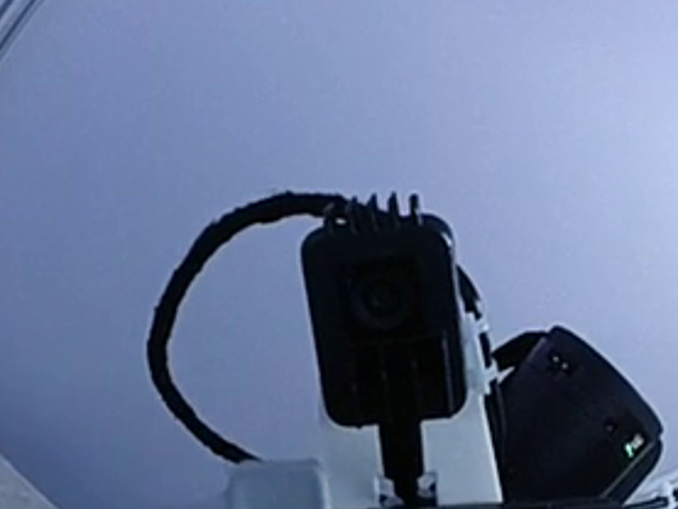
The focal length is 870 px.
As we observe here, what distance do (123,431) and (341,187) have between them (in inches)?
11.68

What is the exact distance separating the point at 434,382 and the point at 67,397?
2.117 feet

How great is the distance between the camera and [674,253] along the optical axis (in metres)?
0.70

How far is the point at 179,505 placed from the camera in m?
0.75

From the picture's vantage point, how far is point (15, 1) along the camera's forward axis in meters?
0.79

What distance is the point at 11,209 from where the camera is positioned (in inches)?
31.38

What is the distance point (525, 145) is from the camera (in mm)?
722

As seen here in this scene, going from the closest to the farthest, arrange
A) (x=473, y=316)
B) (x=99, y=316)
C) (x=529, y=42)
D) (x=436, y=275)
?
1. (x=436, y=275)
2. (x=473, y=316)
3. (x=529, y=42)
4. (x=99, y=316)

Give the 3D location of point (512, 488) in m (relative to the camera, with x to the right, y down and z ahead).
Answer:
(0.061, 0.079, 0.286)

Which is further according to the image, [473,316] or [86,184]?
[86,184]

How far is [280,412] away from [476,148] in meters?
0.28

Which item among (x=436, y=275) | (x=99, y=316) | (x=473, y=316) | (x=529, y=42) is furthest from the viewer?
(x=99, y=316)

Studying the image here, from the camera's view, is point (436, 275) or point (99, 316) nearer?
point (436, 275)

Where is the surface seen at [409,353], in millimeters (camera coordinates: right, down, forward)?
(17, 23, 199)

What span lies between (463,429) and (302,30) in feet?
1.95

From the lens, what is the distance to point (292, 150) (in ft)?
2.48

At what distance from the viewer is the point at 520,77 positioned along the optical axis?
72.6 centimetres

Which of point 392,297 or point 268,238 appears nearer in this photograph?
point 392,297

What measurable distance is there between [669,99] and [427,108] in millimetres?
211

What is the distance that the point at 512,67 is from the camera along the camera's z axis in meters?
0.73

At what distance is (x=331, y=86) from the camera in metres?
0.75

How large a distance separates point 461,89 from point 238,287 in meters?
0.26

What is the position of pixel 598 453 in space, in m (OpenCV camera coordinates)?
(0.092, 0.068, 0.289)
